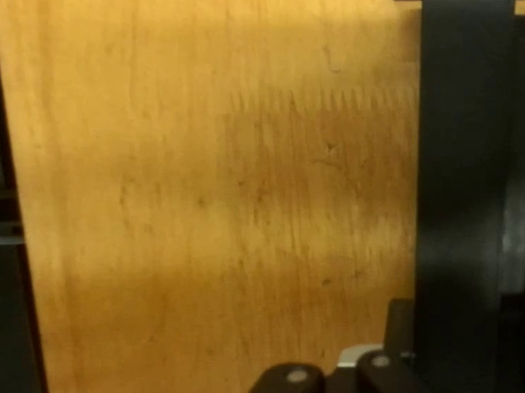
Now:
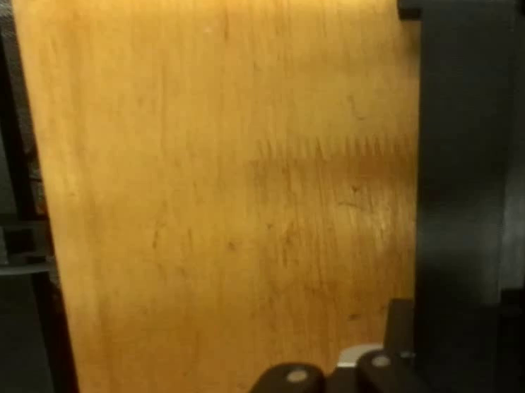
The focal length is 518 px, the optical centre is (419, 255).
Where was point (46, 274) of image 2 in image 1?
hidden
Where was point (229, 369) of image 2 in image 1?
[197, 334]
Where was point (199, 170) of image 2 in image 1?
[169, 123]
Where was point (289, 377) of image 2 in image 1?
on the gripper
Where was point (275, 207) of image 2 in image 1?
[247, 163]
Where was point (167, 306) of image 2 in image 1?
[134, 266]
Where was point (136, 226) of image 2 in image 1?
[102, 180]
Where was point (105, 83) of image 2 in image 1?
[74, 30]
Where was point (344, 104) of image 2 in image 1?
[320, 56]
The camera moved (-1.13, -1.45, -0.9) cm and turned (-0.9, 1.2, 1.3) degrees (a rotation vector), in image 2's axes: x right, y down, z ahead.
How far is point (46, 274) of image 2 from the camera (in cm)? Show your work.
In image 1: hidden, so can't triangulate
Depth by eye ≈ 29.3 cm
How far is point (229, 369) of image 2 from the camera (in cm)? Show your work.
In image 1: (197, 334)
Lens distortion: small
Without the rotation = (197, 334) rotated by (0.9, -1.2, -1.3) degrees = (186, 332)
Parallax in x = 186 - 229 = -43 px
Pixels from centre = 186 - 419 = -233 px
Depth = (focal length * move right - pixels from centre * move ahead) / parallax = (518 * (-1.13) - (-233) * (-0.9)) / (-43) = (-585.34 - 209.7) / (-43) = -795.04 / (-43) = 18.5 cm
